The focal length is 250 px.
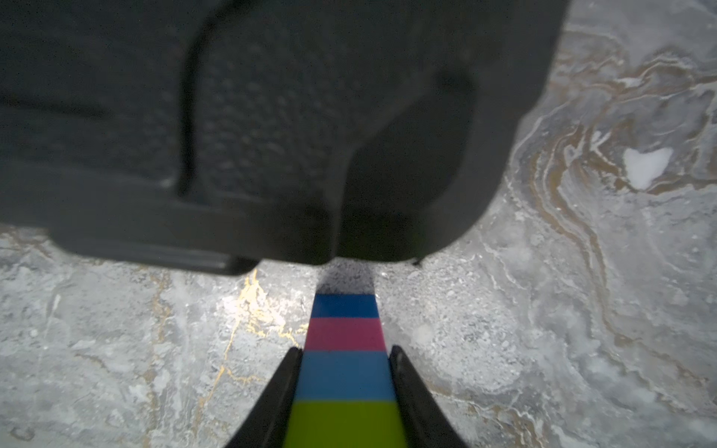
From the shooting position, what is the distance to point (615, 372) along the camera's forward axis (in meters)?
0.145

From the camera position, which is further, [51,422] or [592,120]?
[51,422]

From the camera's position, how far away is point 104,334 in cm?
13.6

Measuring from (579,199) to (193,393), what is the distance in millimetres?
228

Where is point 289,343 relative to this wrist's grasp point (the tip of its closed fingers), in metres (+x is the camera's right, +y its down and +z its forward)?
(-0.033, 0.013, 0.043)

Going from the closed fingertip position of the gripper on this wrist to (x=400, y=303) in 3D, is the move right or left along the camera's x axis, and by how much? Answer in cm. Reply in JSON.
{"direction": "right", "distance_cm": 2.7}

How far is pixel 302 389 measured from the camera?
74 millimetres

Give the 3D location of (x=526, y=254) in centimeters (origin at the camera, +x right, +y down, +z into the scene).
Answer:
(8.9, 1.6, 12.5)

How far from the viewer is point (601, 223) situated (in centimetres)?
12.1

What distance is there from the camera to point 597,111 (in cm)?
10.8

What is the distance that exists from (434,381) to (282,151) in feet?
0.519

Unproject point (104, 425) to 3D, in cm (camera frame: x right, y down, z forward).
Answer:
(-14.9, 11.8, 15.4)

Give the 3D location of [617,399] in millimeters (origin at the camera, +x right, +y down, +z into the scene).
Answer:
(161, 100, 150)

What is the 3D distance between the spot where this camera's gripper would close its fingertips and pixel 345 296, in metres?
0.034

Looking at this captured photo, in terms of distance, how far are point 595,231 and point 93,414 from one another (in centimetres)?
29.5

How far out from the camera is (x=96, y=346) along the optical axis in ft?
0.453

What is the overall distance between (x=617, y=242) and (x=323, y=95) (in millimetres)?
166

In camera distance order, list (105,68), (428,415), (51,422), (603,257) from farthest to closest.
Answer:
(51,422)
(603,257)
(428,415)
(105,68)

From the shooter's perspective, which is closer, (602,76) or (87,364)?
(602,76)

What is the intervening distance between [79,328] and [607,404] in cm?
30.5

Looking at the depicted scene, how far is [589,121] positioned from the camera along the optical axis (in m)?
0.109

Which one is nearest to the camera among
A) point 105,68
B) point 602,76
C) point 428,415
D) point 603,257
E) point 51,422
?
point 105,68

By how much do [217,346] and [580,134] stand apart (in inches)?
8.01

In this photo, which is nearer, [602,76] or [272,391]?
[272,391]

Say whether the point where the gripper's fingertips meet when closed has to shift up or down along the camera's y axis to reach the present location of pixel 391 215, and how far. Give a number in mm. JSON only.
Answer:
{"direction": "up", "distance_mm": 51}

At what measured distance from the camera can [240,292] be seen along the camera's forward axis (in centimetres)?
13.0

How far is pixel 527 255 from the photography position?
12.5cm
